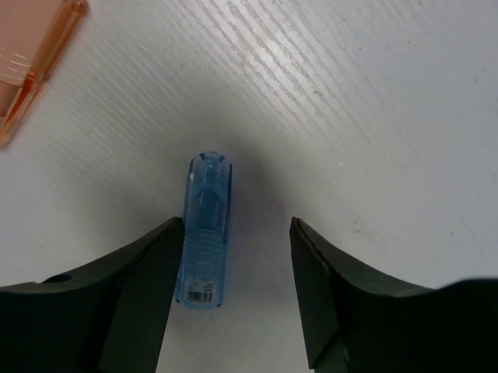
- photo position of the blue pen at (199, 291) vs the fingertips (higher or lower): lower
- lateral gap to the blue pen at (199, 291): left 1.9 centimeters
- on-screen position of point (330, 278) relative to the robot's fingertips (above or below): below
